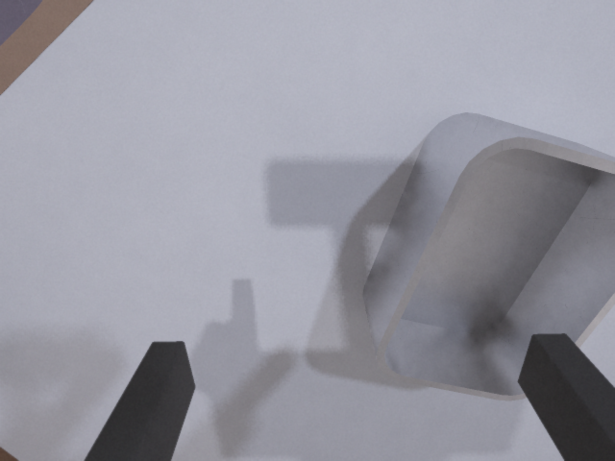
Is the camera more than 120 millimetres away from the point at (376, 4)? Yes
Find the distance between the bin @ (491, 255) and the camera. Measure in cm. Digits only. 22
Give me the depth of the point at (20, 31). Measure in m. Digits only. 0.17
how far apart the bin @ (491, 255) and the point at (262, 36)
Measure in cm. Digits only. 17
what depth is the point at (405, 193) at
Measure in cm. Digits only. 20
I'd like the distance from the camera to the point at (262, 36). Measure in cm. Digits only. 17
